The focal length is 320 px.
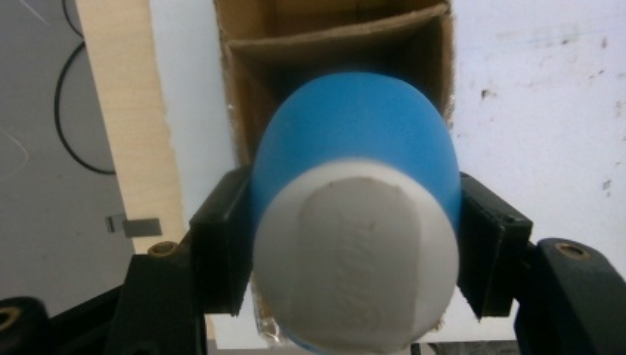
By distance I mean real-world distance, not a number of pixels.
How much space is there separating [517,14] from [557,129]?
108mm

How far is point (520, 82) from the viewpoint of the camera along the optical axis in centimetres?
28.4

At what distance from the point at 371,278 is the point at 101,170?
3.947 ft

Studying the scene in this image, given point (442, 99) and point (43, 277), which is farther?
point (43, 277)

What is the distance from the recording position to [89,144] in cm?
102.4

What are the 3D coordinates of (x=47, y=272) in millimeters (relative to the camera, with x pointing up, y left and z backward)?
(-341, 955, -1144)

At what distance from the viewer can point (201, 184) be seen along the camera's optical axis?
0.34 metres

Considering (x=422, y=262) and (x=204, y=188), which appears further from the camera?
(x=204, y=188)

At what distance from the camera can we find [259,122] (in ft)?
0.59

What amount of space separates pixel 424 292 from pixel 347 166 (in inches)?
1.17

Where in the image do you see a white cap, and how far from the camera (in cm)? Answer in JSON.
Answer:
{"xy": [358, 244], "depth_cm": 6.4}

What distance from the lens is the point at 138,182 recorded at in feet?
1.16

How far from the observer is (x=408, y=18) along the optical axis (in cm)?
13.1

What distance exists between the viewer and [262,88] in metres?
0.19

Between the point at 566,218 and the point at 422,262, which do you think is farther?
the point at 566,218

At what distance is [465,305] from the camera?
334mm

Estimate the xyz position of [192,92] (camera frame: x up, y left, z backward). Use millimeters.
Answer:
(84, 119, -315)

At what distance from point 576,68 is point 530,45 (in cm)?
4.5
